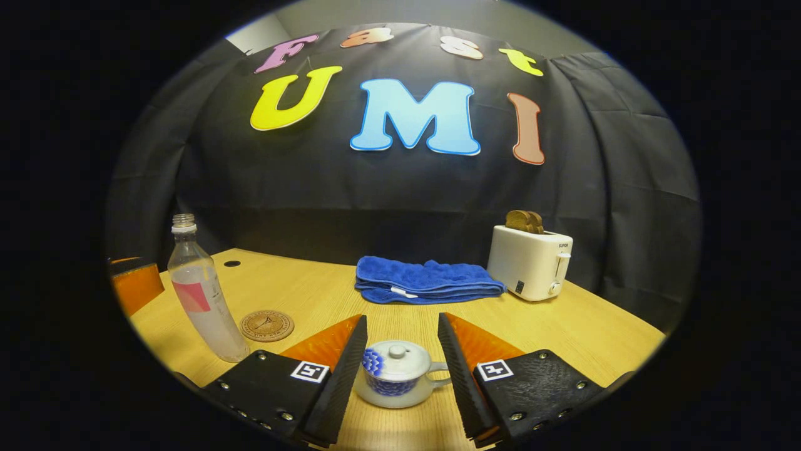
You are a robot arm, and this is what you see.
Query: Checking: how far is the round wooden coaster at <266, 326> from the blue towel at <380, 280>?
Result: 249 mm
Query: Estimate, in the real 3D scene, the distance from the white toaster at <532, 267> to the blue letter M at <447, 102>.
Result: 578 mm
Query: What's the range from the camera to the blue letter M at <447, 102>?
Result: 498 mm
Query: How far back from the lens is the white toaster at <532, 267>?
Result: 344 mm
